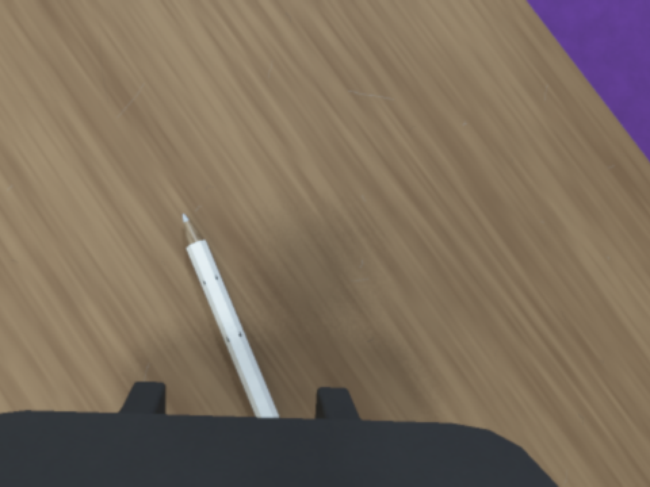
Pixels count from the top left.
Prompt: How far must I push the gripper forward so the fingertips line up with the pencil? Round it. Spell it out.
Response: seven centimetres

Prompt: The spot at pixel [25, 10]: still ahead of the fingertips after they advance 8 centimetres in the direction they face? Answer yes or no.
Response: yes

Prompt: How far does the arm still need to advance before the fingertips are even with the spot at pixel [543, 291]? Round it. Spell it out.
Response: nine centimetres

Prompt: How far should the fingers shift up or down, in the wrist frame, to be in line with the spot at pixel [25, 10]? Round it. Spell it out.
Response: up by fourteen centimetres

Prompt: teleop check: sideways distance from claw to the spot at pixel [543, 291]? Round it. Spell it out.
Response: right by fourteen centimetres

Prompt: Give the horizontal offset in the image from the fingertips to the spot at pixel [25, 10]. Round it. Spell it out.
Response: left by ten centimetres

